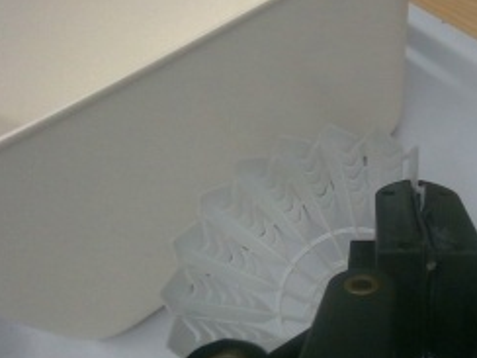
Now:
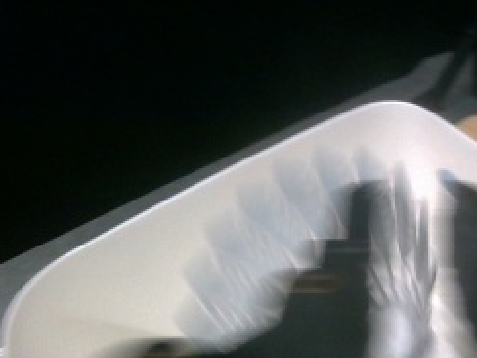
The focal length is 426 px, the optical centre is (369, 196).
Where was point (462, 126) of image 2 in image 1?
out of view
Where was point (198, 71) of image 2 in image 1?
out of view
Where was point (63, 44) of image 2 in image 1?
out of view
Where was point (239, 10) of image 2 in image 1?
out of view
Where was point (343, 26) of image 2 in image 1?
out of view
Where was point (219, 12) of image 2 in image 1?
out of view
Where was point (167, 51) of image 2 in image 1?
out of view
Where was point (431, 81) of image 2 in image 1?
out of view
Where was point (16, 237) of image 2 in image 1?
out of view
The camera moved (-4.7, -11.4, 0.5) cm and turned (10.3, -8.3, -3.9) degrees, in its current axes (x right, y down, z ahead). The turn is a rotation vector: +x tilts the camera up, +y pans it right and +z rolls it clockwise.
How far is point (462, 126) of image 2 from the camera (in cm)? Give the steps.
Match in image 1: out of view, so can't triangulate
Estimated depth ≈ 52.6 cm
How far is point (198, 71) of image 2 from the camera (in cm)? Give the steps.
Match in image 1: out of view, so can't triangulate
Estimated depth ≈ 110.3 cm
